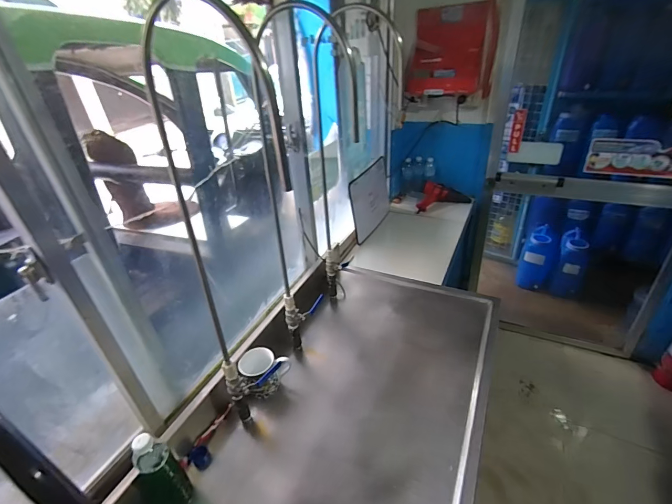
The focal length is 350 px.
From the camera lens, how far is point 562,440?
1622mm

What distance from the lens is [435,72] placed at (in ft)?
5.142

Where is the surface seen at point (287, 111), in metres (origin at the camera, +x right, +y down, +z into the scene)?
(-0.138, -0.402, 1.005)

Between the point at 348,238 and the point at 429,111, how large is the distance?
0.766 m

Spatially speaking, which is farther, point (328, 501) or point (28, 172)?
point (328, 501)

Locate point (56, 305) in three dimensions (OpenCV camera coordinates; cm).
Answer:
(-49.3, 9.5, 62.1)

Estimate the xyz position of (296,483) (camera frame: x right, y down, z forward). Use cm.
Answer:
(-8.4, 49.1, 74.7)

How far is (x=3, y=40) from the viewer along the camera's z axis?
483mm

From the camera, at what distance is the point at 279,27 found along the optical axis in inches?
35.24

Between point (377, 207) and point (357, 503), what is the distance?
3.953 ft

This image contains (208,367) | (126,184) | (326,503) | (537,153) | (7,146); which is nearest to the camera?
(7,146)

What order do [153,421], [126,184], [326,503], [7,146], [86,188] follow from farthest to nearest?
[126,184] > [153,421] > [326,503] > [86,188] > [7,146]

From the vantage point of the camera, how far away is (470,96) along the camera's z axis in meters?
1.592

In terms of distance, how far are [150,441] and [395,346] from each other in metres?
0.650

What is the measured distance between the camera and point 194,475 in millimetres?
768

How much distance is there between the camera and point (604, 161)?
4.921 ft

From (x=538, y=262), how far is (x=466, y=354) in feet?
5.773

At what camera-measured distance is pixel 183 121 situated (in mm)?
1611

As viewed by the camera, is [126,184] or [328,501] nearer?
[328,501]

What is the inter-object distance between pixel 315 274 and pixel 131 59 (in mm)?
1911

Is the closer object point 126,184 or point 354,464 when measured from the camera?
point 354,464

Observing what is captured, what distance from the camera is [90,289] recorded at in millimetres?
646

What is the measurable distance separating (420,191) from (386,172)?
0.274 meters
